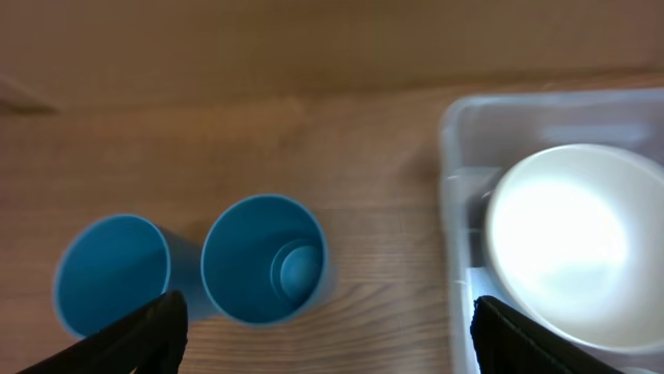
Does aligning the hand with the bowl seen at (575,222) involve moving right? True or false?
True

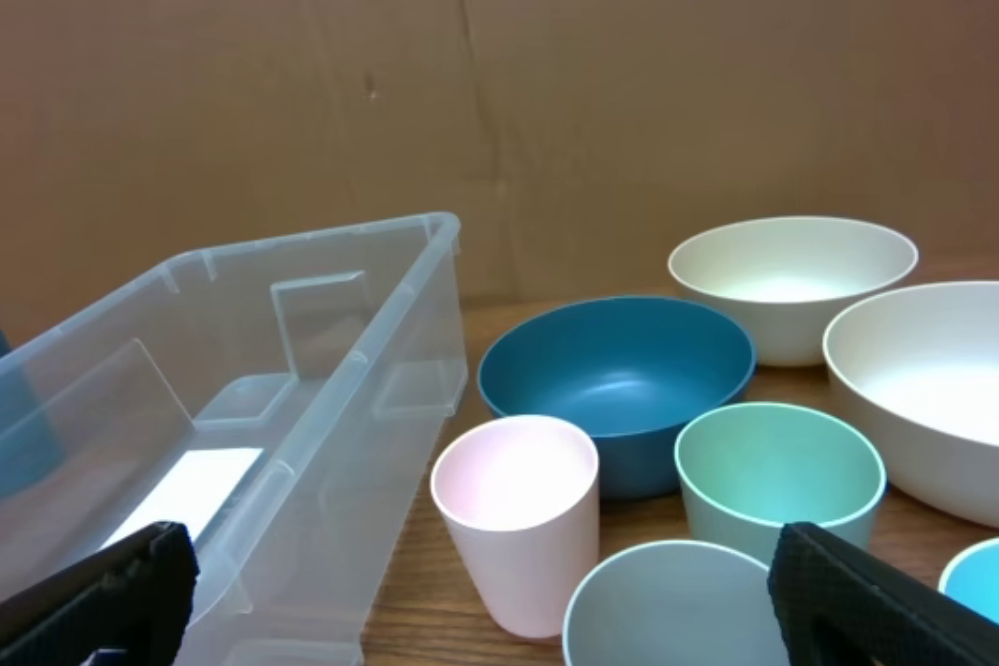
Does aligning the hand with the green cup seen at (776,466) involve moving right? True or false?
True

